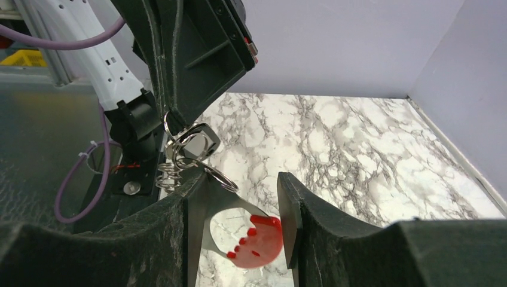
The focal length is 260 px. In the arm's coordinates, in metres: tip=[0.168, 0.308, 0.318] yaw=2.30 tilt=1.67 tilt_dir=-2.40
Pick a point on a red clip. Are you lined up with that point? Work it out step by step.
Red clip: at (257, 250)
Going straight down, the gripper lands at: (239, 198)
Error right in the image ≈ 0.014 m
Error up in the image ≈ -0.027 m
Image right, in the arm's axes = (cos(yaw), sin(yaw)) = (cos(2.30), sin(2.30)) = (-0.666, 0.746)
Image up, in the arm's axes = (-sin(yaw), cos(yaw)) = (-0.746, -0.666)
Move = error right × image right + error up × image up = 0.014 × (-0.666, 0.746) + (-0.027) × (-0.746, -0.666) = (0.011, 0.028) m
Target = tip + move = (0.168, 0.308) + (0.011, 0.028) = (0.179, 0.336) m
Distance to move = √(0.011² + 0.028²) = 0.030 m
Lined up (within 0.02 m)? 0.030 ≥ 0.02, so no
